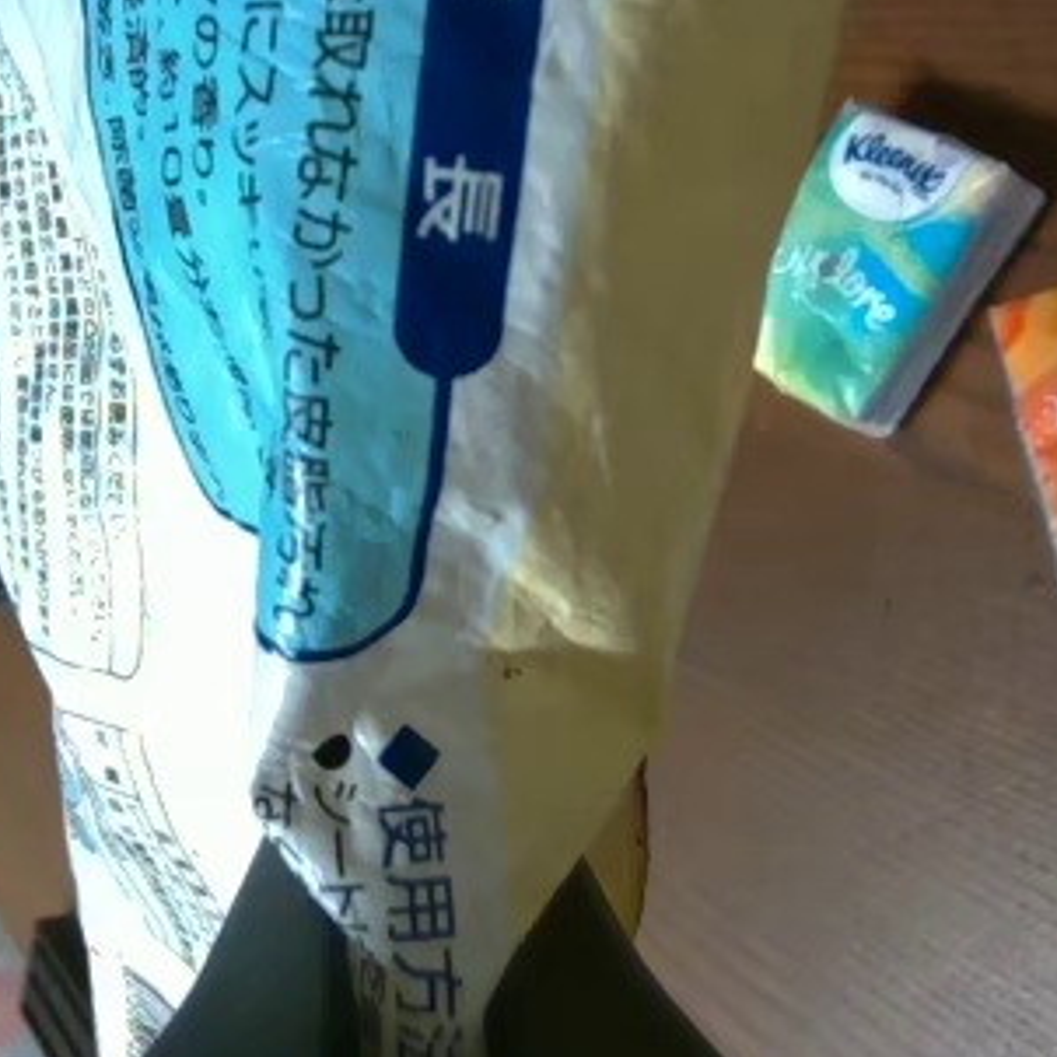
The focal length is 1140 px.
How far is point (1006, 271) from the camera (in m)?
0.29
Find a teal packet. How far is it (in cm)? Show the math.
Pixel: (911, 211)
Opposite edges: (802, 397), (951, 140)
Apparent size = √((951 − 802)² + (397 − 140)²) = 297 px
Real size ≈ 7.2 cm
Distance = focal length × real size ÷ apparent size = 1140 × 7.2 ÷ 297 = 27.6 cm
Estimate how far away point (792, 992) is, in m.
0.31
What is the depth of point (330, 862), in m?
0.07
